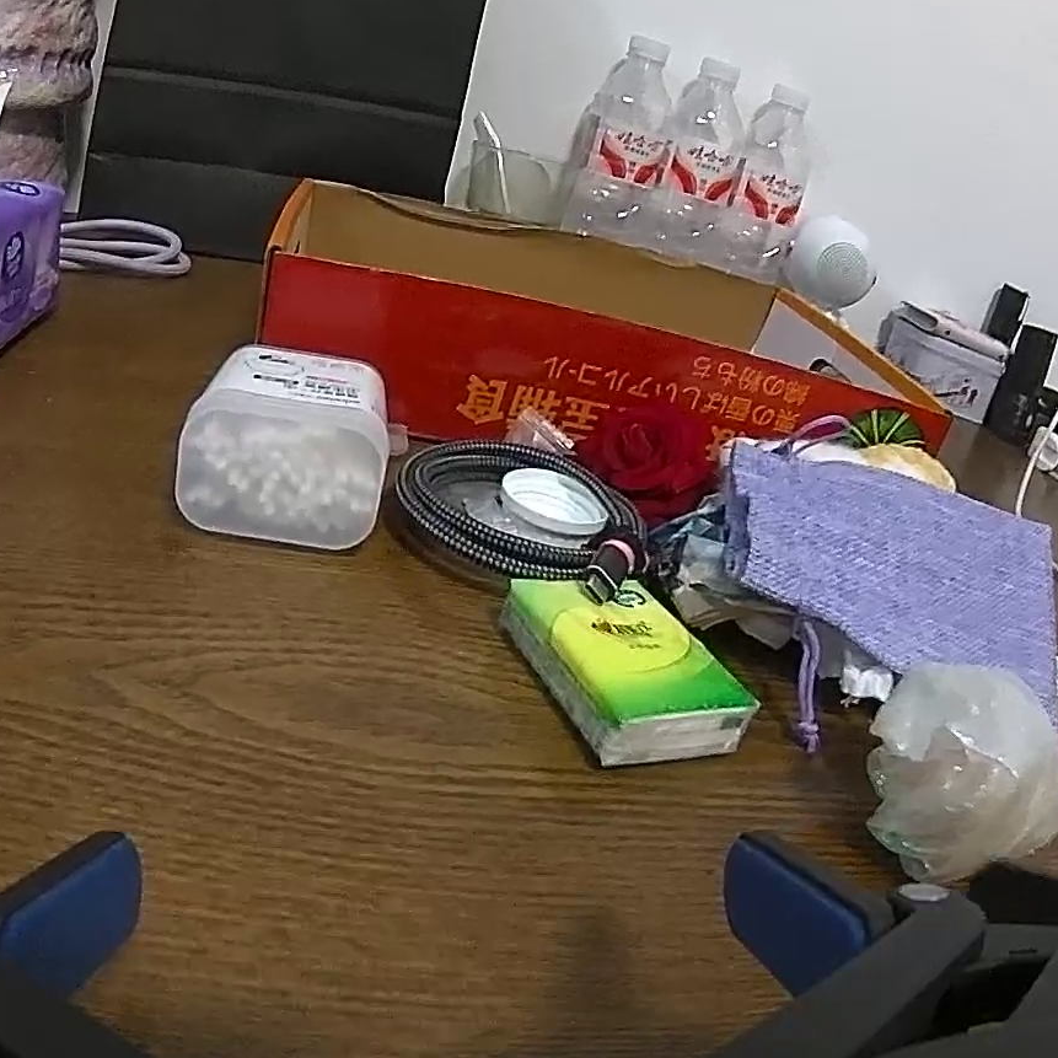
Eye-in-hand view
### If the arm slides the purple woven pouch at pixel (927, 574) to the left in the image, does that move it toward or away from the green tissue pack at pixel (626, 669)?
toward

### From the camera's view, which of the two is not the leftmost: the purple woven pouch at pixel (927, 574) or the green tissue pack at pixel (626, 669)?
the purple woven pouch

